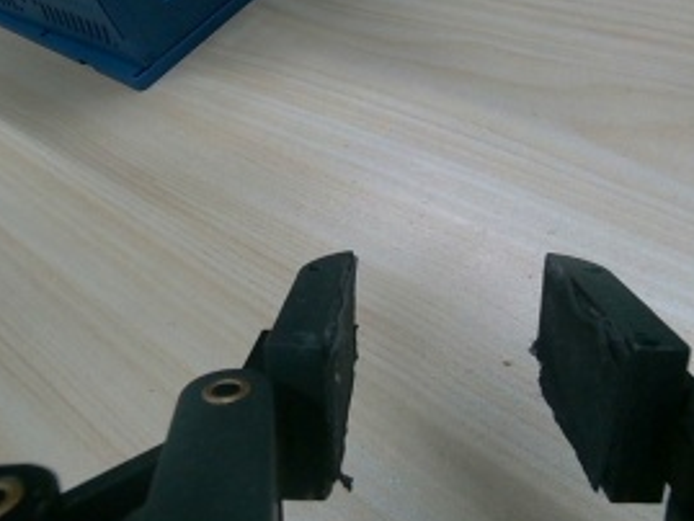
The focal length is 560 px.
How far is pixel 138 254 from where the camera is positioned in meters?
0.20

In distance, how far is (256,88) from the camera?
23.7 cm

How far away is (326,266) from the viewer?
94mm

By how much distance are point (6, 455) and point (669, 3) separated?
0.27 meters

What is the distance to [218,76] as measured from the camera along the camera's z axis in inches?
9.75

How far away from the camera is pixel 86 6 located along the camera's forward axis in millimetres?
244

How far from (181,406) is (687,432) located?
0.06 meters

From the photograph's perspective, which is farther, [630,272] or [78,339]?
[78,339]

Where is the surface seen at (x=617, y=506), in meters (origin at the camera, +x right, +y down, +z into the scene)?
(0.060, 0.055, 0.119)

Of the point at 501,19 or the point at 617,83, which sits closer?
the point at 617,83

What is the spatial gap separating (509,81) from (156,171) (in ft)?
0.45

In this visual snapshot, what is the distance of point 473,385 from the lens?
0.14 metres

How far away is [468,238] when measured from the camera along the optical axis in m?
0.17

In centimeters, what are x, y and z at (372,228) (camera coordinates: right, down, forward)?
(0.9, -1.0, 18.1)

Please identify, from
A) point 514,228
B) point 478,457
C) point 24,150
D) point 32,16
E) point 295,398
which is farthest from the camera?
point 32,16

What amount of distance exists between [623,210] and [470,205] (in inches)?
1.79

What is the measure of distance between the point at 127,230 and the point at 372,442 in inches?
4.76

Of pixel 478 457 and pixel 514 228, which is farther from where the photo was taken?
pixel 514 228

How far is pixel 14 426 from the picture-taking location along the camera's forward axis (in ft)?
0.57

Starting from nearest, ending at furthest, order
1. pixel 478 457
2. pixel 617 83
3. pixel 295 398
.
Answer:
pixel 295 398
pixel 478 457
pixel 617 83

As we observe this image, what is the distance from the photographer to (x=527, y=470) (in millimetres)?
129

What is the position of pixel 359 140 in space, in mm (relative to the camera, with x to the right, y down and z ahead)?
(5, -44, 204)

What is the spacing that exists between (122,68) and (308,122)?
3.98 inches
